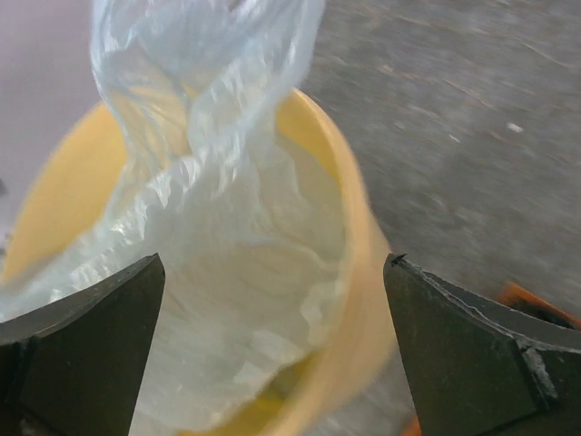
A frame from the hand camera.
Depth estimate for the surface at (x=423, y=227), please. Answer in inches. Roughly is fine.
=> It's about 16 inches away.
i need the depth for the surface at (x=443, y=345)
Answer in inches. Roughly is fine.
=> About 4 inches.
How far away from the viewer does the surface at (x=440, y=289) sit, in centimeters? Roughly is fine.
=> I'd estimate 11 centimeters.
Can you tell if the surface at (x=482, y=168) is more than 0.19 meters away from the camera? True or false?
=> true
